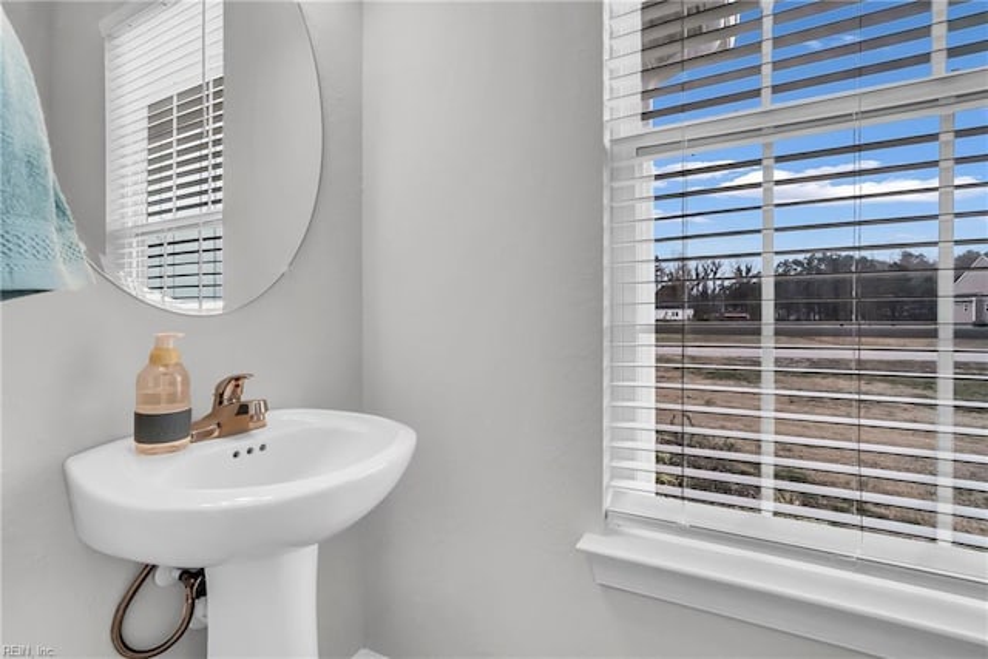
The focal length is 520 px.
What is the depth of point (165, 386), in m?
0.831
